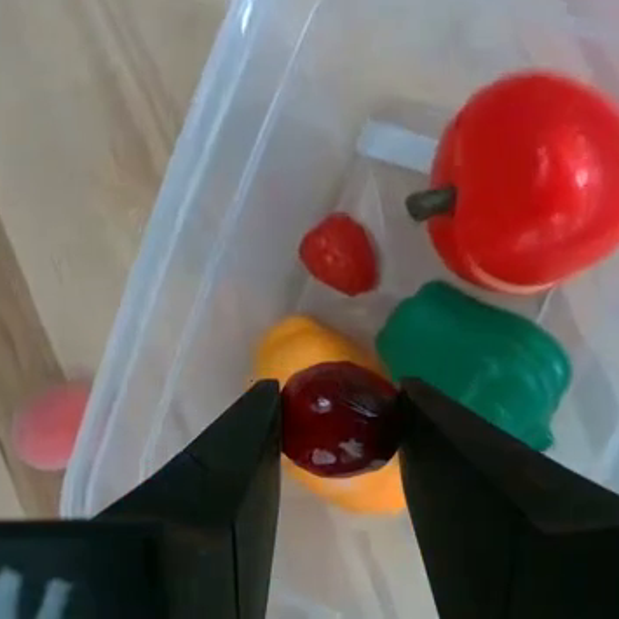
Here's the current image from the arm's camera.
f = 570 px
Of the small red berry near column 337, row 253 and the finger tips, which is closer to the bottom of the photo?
The finger tips are nearer the bottom of the photo than the small red berry near column 337, row 253.

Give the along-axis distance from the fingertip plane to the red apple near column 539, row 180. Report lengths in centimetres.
4.2 centimetres.

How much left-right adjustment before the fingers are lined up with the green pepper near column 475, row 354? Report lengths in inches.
Maybe 1.5 inches to the right.

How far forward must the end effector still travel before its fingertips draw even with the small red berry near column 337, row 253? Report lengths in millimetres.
That'd be 81 millimetres.

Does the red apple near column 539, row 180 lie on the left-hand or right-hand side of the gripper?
The red apple near column 539, row 180? right.

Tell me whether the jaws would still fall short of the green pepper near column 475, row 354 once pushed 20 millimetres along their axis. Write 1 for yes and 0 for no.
1

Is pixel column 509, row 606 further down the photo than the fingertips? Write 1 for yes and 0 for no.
1.

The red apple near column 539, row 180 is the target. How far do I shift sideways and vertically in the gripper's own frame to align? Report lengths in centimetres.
Go 4.9 centimetres to the right and 3.6 centimetres up.

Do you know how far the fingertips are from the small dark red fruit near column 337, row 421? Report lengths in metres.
0.013 metres.

